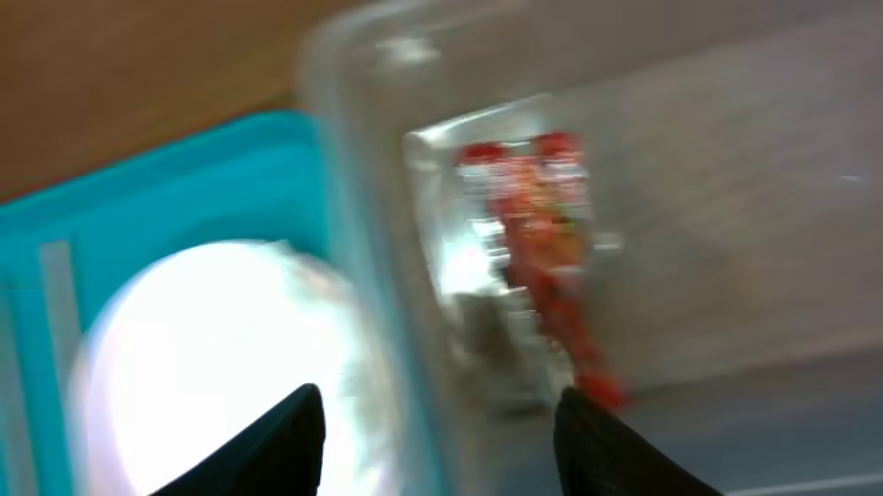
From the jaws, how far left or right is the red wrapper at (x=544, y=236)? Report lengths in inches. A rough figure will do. 2 in to the right.
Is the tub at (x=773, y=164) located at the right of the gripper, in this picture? Yes.
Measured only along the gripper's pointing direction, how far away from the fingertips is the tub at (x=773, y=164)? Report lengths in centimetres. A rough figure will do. 14 cm.
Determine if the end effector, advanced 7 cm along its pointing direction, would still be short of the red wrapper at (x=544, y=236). Yes.
